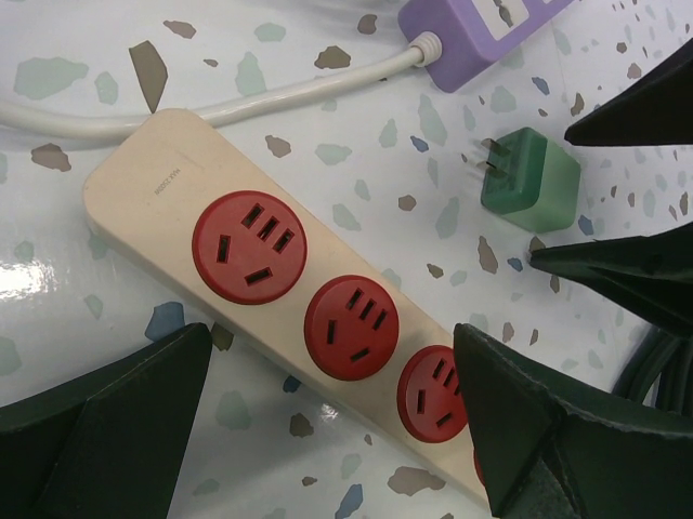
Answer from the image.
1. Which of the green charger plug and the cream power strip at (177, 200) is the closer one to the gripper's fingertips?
The cream power strip.
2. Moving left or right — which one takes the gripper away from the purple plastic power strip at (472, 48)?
Left.
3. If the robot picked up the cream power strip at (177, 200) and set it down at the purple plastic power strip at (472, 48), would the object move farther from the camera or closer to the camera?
Farther.
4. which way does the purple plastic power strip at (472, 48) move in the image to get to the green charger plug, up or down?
Down.
